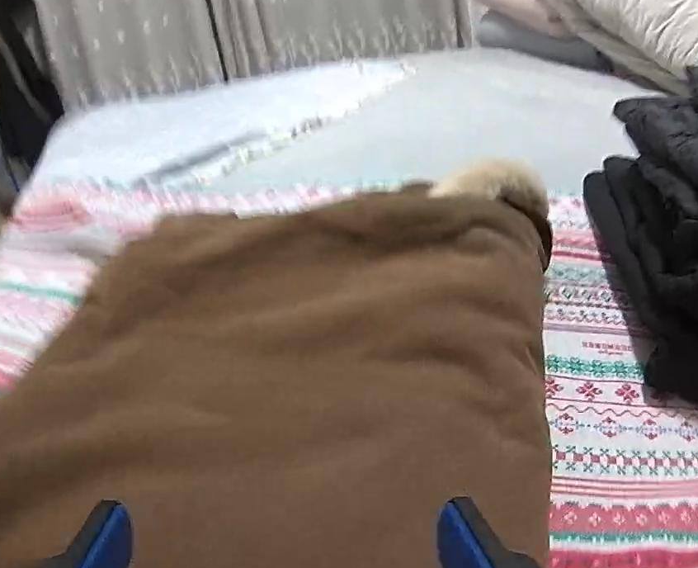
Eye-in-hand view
Camera distance of the brown coat at (285, 354) in centimeters? Leave out the unit.
24.5

Camera distance of the surface at (555, 236) in centimeters? Leave out the unit.
48.4

Camera distance of the surface at (471, 410) in centimeters? Leave out the unit.
21.3

Camera distance of the surface at (30, 163) in centimeters? Leave out the unit.
191.2

Camera distance of the surface at (384, 215) in centimeters? Leave out the unit.
32.2

Camera distance of the surface at (582, 205) in centimeters? Leave out the unit.
54.5

Taking depth into account, what's the distance between the surface at (194, 490) and the brown coat at (285, 354) in centimeters? Leave out the unit.
9.0

